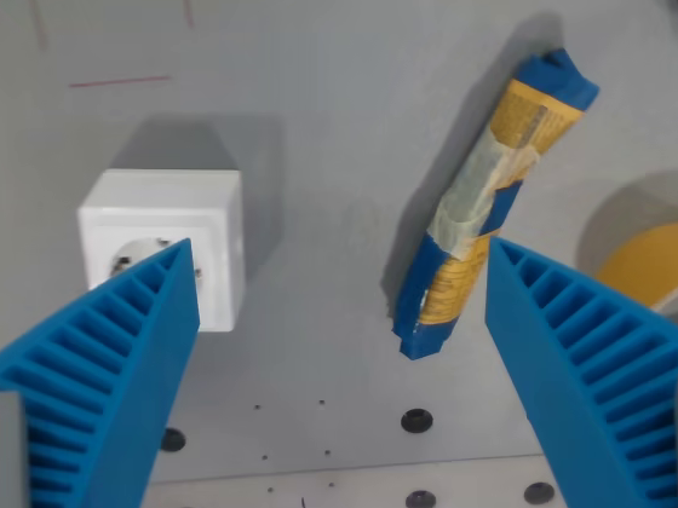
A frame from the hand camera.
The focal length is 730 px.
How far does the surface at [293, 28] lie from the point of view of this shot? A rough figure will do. 32 cm
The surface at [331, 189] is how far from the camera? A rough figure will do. 36 cm
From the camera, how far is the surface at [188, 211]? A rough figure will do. 31 cm
